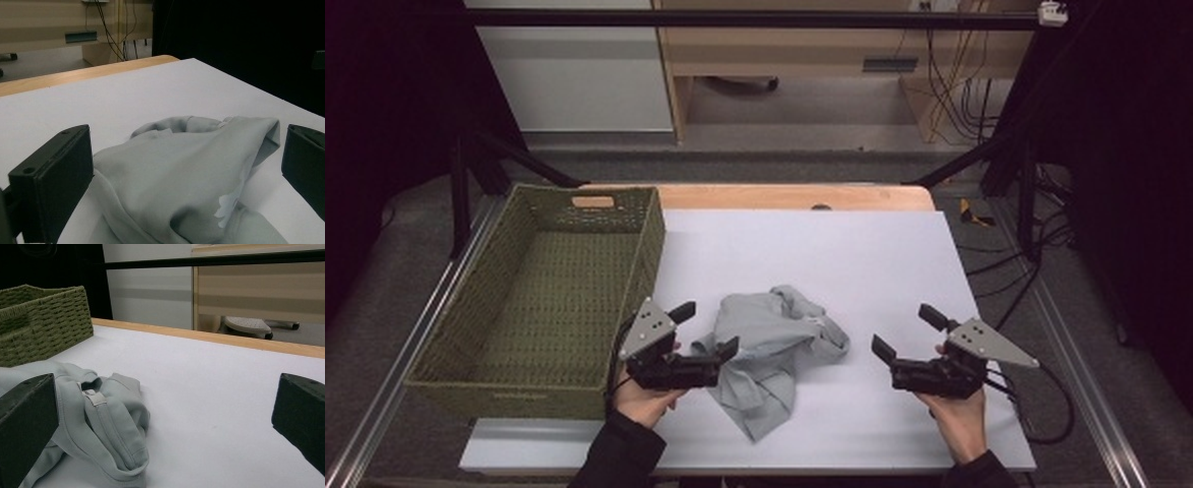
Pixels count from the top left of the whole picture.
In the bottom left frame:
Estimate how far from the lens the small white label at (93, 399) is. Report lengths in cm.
Roughly 20.1cm.
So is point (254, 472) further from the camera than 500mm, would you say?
No.
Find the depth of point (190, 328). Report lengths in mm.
Roughly 1683mm.
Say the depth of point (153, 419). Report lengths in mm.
Roughly 274mm.
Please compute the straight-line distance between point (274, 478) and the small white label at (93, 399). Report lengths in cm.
Roughly 17.7cm.
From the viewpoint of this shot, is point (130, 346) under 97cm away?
Yes.
